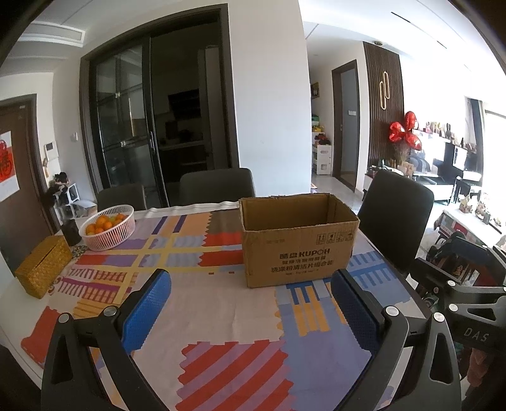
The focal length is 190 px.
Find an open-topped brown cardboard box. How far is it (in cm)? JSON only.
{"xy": [299, 240], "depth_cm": 34.5}
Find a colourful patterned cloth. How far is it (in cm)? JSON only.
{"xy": [221, 316], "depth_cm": 34.0}
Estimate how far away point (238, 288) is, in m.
0.408
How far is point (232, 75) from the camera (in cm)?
118.9
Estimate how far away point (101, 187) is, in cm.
161.6
